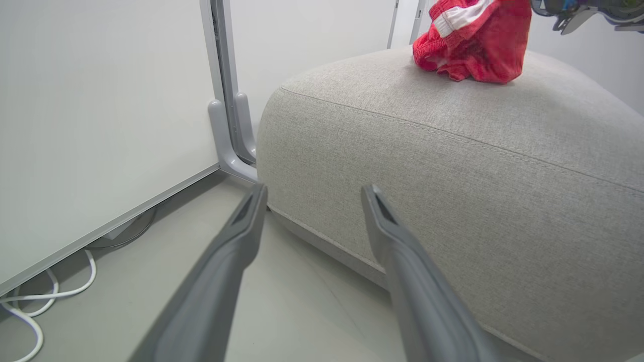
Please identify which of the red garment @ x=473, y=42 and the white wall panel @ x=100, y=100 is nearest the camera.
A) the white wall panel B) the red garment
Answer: B) the red garment
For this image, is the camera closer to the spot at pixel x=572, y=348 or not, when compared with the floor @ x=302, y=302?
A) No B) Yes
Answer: B) Yes
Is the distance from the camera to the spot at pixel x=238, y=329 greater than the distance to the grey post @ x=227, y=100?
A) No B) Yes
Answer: A) No
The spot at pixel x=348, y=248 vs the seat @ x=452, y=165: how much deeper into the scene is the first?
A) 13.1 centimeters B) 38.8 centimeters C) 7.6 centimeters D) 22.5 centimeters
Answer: A) 13.1 centimeters
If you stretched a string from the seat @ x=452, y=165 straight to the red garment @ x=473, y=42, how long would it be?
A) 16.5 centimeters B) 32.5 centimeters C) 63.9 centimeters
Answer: A) 16.5 centimeters
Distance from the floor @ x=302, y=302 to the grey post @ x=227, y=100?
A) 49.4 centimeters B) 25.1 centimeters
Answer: A) 49.4 centimeters
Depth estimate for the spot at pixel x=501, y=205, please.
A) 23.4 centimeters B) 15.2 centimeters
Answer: A) 23.4 centimeters
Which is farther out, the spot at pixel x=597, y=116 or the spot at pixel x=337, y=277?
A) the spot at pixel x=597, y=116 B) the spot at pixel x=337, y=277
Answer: B) the spot at pixel x=337, y=277
